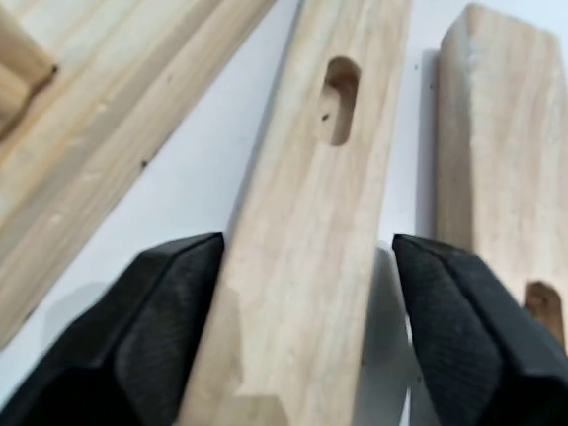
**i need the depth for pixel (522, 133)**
105 millimeters.

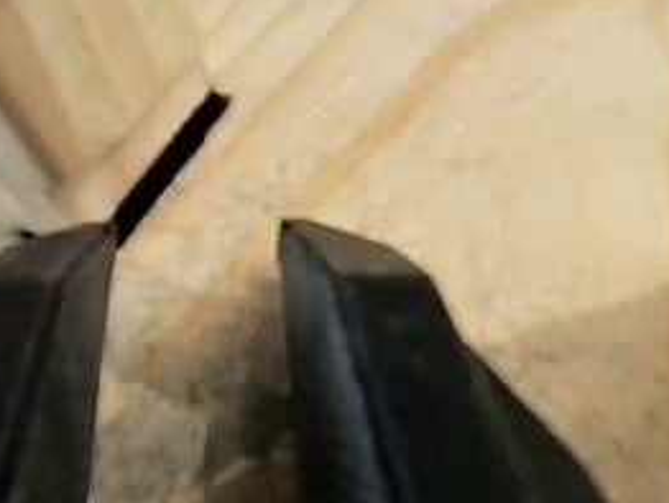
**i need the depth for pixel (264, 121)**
125 millimeters.

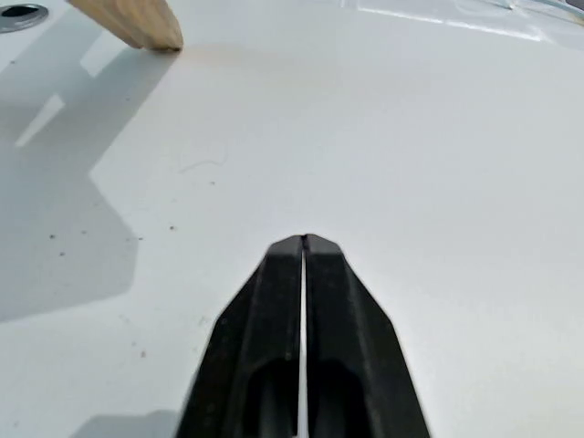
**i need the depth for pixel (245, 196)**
139 millimeters.

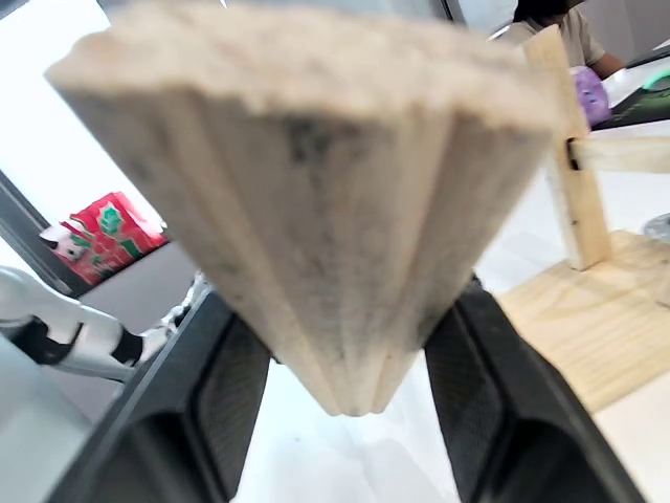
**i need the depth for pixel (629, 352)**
228 millimeters.

